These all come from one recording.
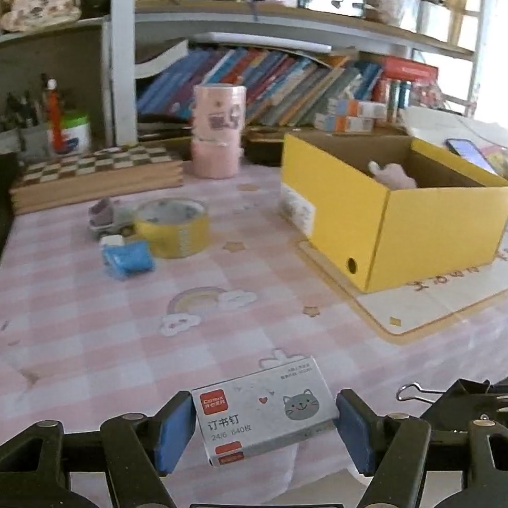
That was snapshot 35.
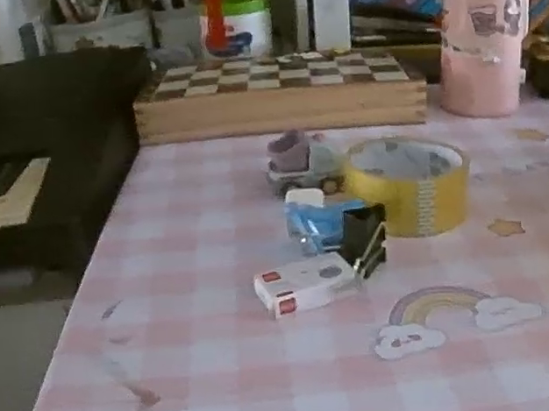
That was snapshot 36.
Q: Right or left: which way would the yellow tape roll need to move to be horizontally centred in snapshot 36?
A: left
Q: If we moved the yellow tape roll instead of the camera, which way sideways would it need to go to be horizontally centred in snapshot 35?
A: right
